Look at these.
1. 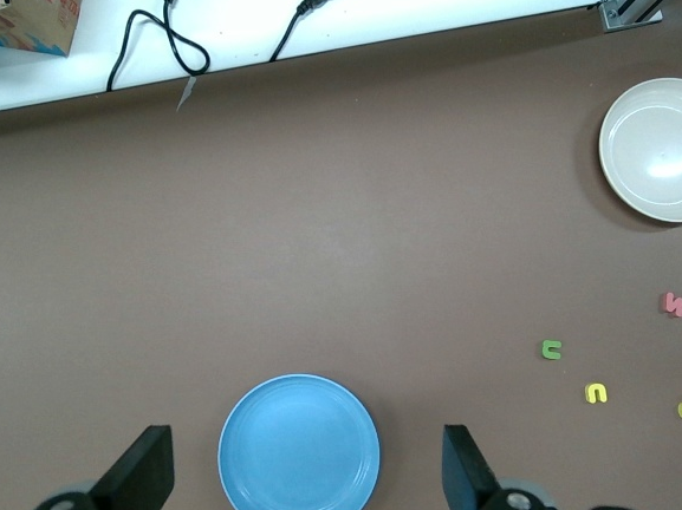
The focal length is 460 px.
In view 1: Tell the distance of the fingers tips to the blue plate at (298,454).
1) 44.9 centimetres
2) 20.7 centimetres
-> 1
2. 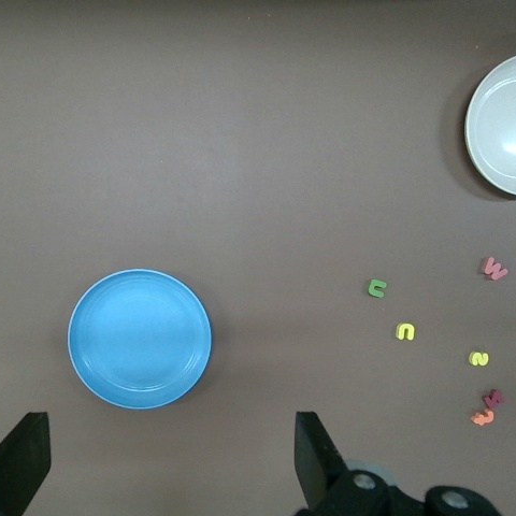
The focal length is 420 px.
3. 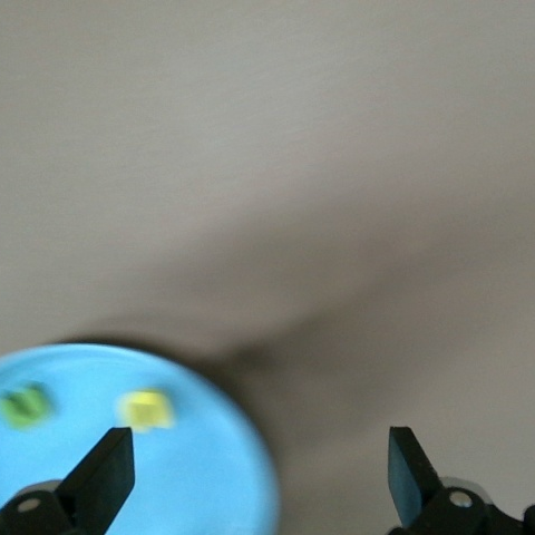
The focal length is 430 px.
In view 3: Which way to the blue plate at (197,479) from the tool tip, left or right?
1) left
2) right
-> 1
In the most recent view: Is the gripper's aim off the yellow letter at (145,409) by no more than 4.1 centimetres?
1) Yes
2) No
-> 2
